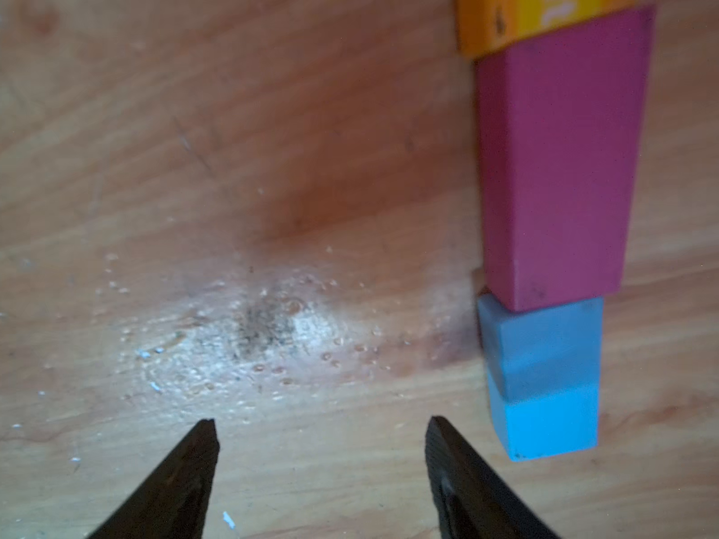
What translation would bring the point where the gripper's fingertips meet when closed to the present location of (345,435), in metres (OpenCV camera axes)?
(0.004, 0.015, 0.032)

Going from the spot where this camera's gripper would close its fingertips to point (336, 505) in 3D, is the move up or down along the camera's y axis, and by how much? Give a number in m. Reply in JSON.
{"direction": "down", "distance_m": 0.054}

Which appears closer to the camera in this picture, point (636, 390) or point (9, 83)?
point (9, 83)

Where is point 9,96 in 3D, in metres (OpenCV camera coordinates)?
(-0.096, -0.044, 0.071)

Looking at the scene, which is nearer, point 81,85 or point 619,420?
point 81,85

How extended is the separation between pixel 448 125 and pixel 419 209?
0.074ft

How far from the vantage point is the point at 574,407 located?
108 mm

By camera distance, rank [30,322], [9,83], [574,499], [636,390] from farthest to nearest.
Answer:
1. [574,499]
2. [636,390]
3. [30,322]
4. [9,83]

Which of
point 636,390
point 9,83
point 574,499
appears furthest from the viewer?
point 574,499

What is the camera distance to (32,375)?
0.104 m

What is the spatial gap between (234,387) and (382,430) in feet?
0.204

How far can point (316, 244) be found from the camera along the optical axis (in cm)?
9.5

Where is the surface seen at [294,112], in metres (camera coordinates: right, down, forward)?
(-0.018, -0.040, 0.080)

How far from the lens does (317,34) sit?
74 mm

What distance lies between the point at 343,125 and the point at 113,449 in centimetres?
15.6

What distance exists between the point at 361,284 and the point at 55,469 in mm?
162

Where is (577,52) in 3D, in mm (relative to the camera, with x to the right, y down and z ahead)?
(46, -43, 70)

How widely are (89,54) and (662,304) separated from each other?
187mm

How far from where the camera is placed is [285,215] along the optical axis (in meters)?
0.090

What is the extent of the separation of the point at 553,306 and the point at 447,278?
29mm

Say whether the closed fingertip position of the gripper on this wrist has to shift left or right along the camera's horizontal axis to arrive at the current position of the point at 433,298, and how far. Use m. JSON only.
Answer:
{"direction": "right", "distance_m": 0.035}

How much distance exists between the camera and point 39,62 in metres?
0.069

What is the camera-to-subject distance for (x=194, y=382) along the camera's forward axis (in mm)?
111

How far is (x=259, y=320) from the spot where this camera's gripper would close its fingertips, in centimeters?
4.1

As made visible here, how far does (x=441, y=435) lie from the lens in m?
0.091

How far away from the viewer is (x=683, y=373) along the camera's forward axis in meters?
0.126

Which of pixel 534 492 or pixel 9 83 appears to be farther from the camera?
pixel 534 492
